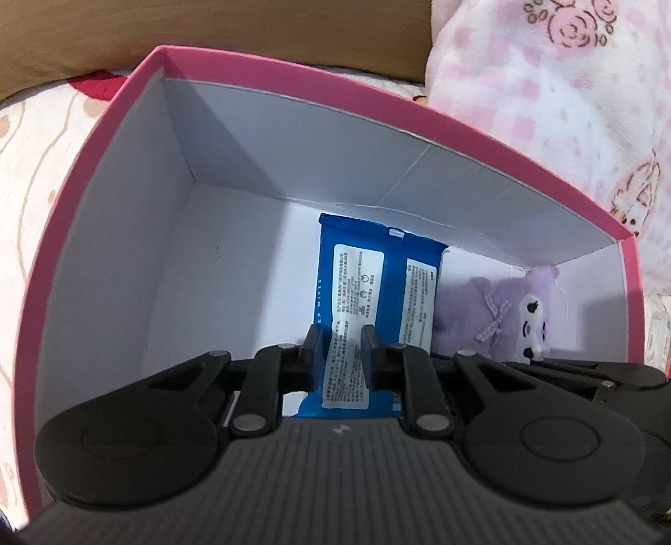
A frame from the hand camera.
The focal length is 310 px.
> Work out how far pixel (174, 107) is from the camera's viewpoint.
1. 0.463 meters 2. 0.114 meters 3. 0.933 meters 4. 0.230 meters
2. 0.114 meters
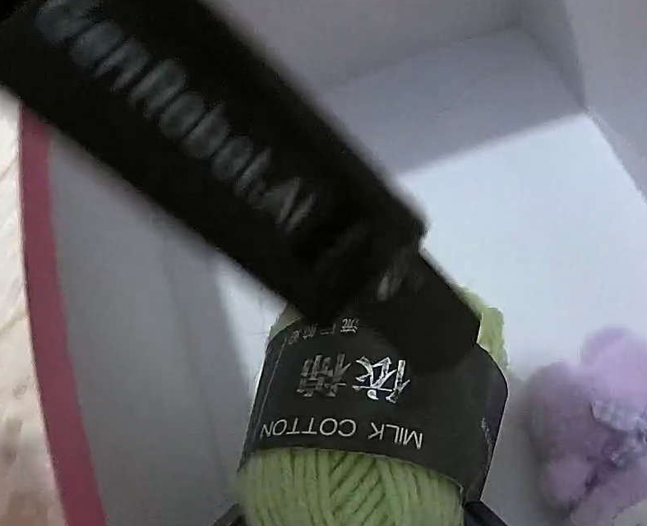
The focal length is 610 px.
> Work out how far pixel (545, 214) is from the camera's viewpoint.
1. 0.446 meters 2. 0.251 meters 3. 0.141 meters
2. 0.251 meters
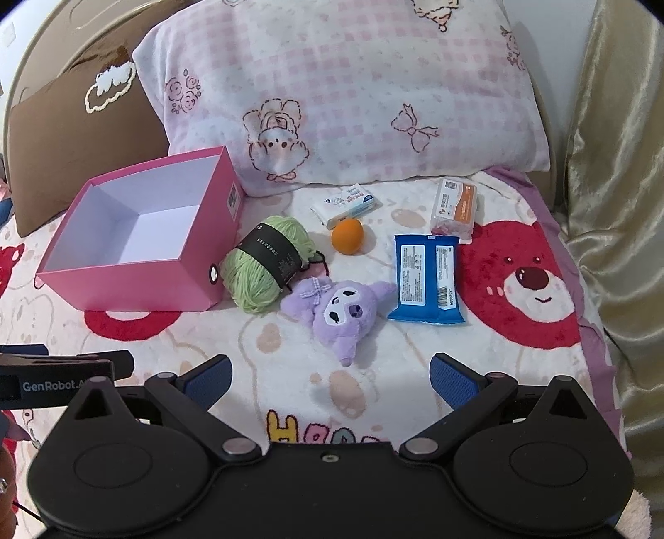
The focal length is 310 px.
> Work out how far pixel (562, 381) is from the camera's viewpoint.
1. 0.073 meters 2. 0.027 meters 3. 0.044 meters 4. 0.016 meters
1. 0.073 meters
